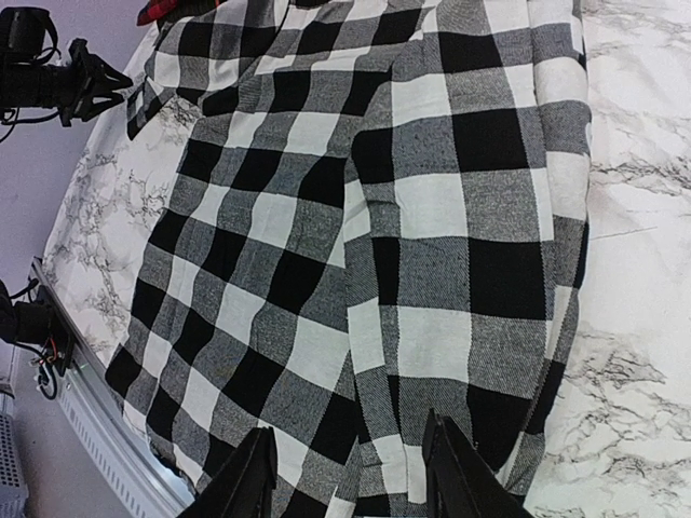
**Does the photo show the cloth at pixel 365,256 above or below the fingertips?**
above

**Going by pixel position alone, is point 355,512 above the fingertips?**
no

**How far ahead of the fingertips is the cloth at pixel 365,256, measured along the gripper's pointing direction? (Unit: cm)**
roughly 13.8 centimetres

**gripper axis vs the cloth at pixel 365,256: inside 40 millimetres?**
yes

